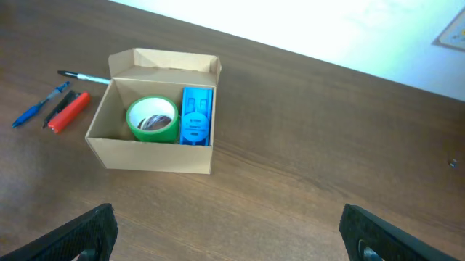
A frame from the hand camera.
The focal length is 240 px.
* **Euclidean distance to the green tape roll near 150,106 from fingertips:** 38.6 cm
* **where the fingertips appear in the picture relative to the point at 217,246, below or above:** above
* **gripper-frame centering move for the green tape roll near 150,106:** left 15.2 cm, then down 7.2 cm
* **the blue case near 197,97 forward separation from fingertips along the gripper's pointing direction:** 35.4 cm
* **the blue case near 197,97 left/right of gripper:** left
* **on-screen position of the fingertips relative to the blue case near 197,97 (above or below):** below
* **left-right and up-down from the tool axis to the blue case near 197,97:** left 6.3 cm, then down 5.7 cm
